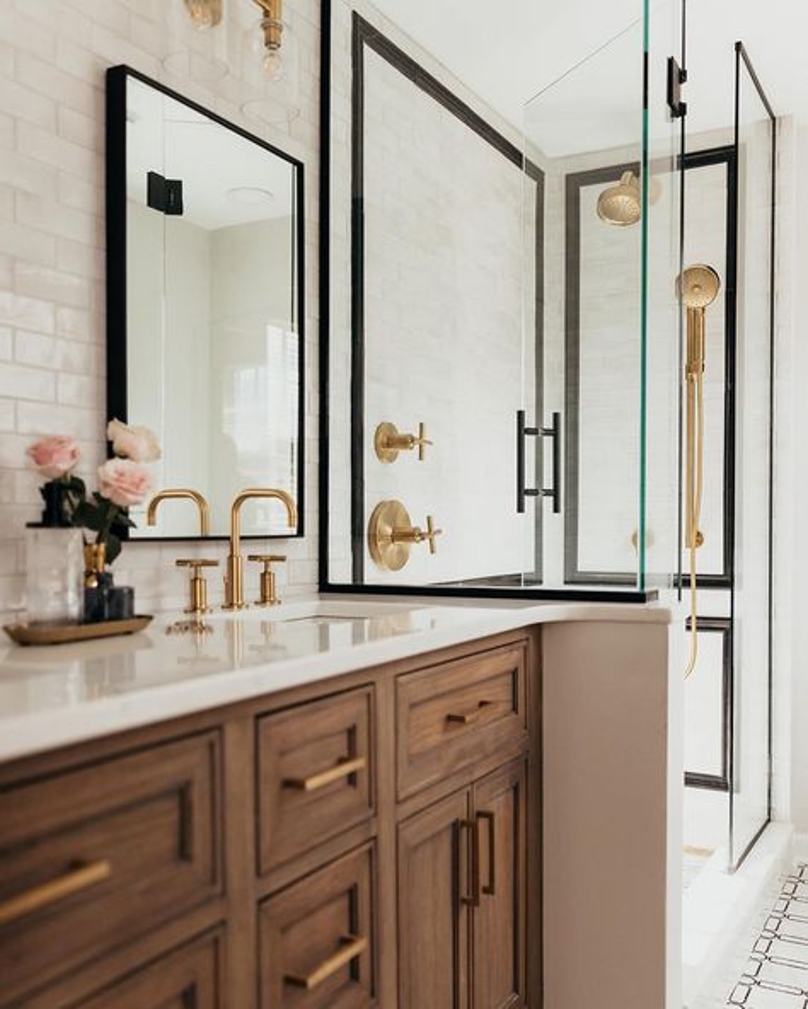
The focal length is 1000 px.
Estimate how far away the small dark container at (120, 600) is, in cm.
152.1
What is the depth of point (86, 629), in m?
1.39
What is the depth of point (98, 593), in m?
1.50
